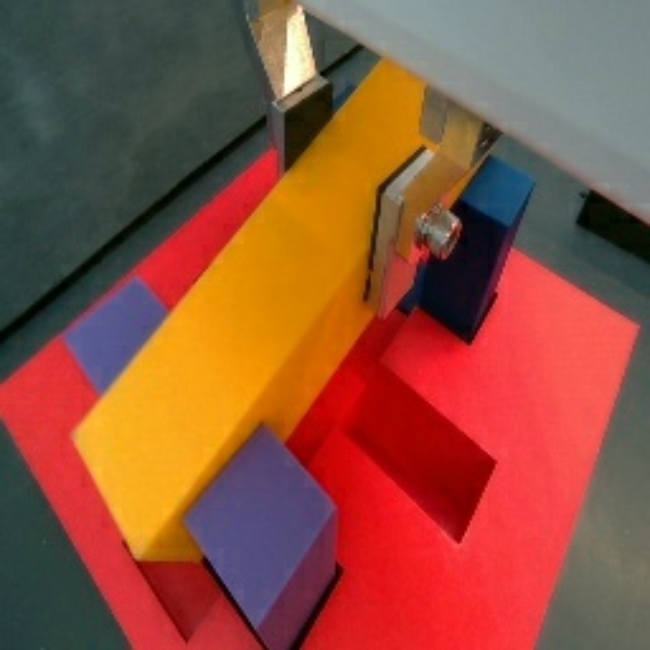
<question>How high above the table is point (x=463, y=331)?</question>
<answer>5.9 cm</answer>
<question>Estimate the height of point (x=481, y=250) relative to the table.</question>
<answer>9.8 cm</answer>
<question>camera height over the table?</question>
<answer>21.5 cm</answer>
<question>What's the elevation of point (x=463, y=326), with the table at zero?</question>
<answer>6.1 cm</answer>
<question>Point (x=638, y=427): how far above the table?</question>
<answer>0.0 cm</answer>
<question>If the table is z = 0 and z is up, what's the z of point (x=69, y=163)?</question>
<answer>4.5 cm</answer>
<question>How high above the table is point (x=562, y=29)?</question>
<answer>19.2 cm</answer>
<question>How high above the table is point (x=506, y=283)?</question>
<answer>5.3 cm</answer>
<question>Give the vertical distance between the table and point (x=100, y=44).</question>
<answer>8.1 cm</answer>
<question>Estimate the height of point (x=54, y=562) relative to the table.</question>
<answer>0.0 cm</answer>
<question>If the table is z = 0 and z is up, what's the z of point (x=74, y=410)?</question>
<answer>5.5 cm</answer>
